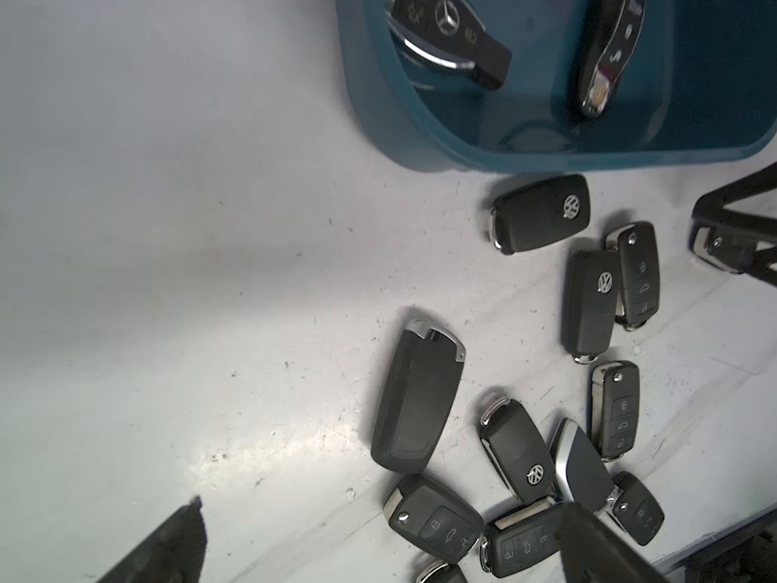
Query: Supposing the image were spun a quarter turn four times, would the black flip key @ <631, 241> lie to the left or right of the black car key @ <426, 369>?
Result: right
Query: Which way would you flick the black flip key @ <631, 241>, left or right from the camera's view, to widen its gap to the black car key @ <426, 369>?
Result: right
